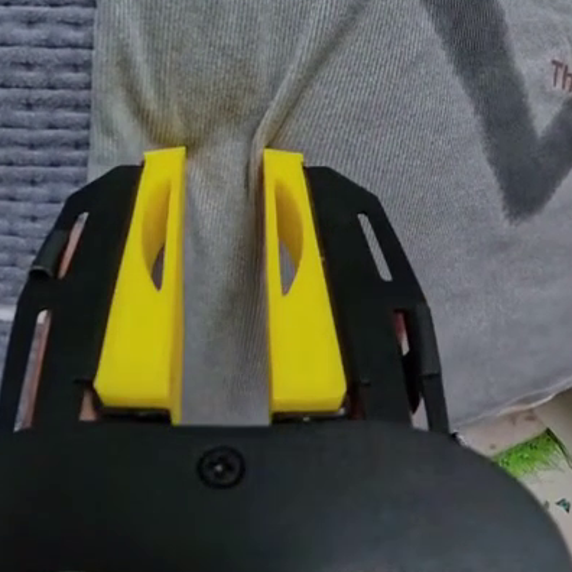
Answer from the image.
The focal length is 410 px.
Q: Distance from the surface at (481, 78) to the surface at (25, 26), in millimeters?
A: 257 mm.
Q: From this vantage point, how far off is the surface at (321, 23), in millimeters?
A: 170 mm.
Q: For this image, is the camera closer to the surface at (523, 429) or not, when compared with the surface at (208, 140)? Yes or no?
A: No.
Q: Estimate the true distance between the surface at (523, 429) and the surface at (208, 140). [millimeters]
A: 2014 mm.
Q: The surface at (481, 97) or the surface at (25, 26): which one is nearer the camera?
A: The surface at (25, 26).
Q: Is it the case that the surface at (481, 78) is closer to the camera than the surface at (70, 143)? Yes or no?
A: No.
